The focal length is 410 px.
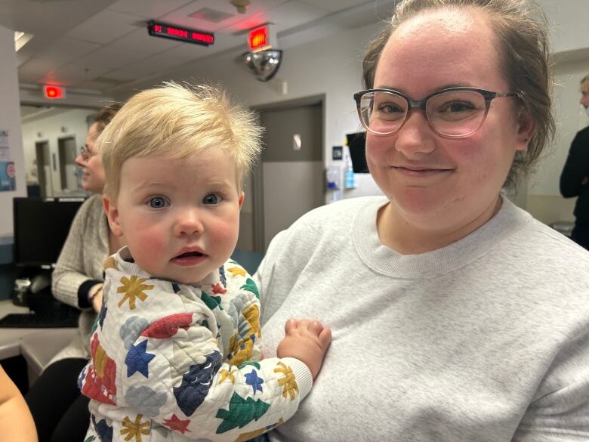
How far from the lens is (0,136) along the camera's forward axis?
4.18m

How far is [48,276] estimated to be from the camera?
2.33m

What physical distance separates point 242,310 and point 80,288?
3.49ft

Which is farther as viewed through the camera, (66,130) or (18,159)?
(66,130)

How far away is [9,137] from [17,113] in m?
0.26

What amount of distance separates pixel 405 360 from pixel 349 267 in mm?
252

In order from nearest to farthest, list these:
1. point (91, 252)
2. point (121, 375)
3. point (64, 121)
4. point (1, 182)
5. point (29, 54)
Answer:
point (121, 375)
point (91, 252)
point (1, 182)
point (29, 54)
point (64, 121)

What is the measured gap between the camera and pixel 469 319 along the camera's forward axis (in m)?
0.73

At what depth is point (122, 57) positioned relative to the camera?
5.68 meters

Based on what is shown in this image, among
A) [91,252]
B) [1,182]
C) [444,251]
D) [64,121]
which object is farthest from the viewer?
[64,121]

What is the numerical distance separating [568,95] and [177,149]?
11.4 feet

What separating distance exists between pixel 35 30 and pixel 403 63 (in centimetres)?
496

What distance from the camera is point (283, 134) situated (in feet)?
18.2

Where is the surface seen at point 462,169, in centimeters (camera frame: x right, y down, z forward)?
(30, -9, 73)

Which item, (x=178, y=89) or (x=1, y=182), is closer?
(x=178, y=89)

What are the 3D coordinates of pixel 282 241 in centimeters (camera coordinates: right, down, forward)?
(-3, 6, 114)

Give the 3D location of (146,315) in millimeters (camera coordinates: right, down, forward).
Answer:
(-250, 160, 695)

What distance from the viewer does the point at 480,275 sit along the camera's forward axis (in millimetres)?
764

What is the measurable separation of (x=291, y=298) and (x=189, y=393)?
39 cm

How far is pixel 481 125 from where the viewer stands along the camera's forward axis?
0.73 m

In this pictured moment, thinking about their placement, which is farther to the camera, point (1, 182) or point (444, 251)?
point (1, 182)

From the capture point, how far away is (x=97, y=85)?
7.61 meters

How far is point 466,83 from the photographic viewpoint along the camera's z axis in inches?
28.2
